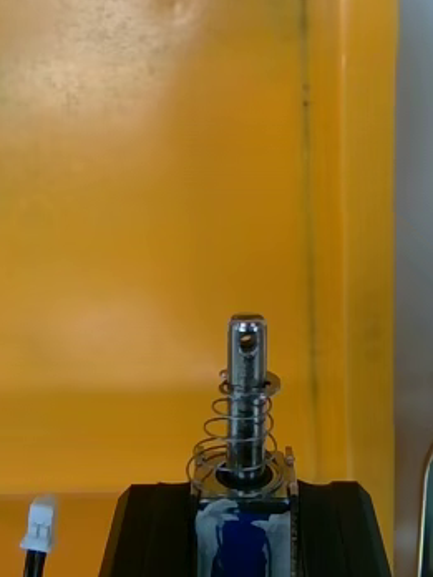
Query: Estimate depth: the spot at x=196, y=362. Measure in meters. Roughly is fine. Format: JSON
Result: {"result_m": 0.29}
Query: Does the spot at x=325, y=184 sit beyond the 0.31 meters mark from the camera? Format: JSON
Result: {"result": false}
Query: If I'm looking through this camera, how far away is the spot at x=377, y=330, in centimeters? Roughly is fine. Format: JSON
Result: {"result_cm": 20}
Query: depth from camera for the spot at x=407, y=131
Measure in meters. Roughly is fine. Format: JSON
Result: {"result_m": 0.25}
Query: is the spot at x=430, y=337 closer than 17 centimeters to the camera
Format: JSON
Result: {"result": false}
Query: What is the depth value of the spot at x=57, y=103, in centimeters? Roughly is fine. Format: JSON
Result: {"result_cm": 25}
